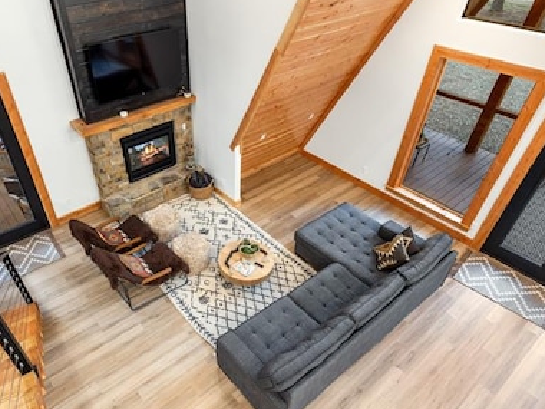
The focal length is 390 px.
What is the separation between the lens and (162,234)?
5057mm

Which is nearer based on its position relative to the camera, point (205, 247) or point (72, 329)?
point (72, 329)

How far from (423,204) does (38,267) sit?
537 centimetres

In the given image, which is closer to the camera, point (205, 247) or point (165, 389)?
point (165, 389)

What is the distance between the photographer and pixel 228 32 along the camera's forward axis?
452 cm

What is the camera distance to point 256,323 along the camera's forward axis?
3.77 meters

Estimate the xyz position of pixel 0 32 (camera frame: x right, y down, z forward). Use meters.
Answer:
(-2.86, -1.81, 3.78)

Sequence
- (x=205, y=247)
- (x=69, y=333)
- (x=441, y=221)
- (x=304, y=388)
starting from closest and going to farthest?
1. (x=304, y=388)
2. (x=69, y=333)
3. (x=205, y=247)
4. (x=441, y=221)

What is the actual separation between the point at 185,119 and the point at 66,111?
5.63 ft

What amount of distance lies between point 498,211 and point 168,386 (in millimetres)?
4318

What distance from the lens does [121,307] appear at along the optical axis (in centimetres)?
428

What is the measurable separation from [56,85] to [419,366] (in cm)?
509

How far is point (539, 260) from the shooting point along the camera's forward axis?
16.9ft

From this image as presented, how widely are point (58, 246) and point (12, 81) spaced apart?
217 centimetres

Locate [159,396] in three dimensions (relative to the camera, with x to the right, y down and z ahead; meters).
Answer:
(-1.08, 1.83, 3.52)

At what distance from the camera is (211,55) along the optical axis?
4.93 meters

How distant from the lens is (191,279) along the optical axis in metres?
4.74

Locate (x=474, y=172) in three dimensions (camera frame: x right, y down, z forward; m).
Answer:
(3.17, -0.49, 6.90)

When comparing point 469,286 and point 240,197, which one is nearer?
point 469,286

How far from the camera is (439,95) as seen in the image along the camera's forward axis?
23.0 feet

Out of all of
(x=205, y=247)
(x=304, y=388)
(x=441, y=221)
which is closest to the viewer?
(x=304, y=388)

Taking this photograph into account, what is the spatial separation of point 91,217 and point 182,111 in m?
2.09

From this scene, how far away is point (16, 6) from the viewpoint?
149 inches
